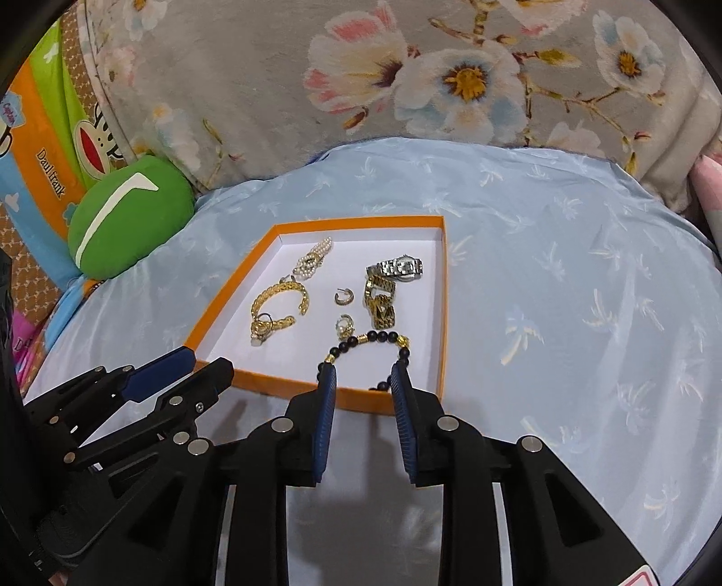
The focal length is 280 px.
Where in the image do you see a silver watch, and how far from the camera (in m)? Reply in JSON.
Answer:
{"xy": [397, 268], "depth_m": 0.257}

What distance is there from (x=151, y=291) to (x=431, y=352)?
1.346 feet

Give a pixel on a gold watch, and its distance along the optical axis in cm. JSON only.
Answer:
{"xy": [381, 307], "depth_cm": 22.9}

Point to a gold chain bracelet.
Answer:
[280, 300]

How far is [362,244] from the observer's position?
1.038ft

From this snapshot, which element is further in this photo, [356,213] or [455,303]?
[356,213]

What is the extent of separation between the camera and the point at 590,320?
7.09 inches

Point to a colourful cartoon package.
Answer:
(45, 158)

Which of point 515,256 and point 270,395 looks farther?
point 515,256

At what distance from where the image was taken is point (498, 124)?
1.167 ft

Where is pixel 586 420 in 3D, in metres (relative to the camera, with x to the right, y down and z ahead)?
(0.151, 0.079, 0.131)

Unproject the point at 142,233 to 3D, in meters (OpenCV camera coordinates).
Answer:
(-0.470, -0.150, 0.448)

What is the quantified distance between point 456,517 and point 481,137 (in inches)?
19.96

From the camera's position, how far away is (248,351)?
0.756 ft

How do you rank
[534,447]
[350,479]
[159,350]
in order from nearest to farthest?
[534,447]
[350,479]
[159,350]

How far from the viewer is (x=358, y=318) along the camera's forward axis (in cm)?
23.8

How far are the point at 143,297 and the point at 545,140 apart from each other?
719 mm

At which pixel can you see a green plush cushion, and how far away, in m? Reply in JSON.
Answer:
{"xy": [131, 217], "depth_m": 0.431}

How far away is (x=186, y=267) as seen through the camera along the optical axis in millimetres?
372

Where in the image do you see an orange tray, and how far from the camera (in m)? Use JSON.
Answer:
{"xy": [445, 293], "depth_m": 0.206}

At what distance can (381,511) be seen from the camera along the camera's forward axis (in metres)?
0.13

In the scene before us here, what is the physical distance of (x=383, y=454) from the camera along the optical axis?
0.500 feet

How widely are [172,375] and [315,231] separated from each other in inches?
9.33
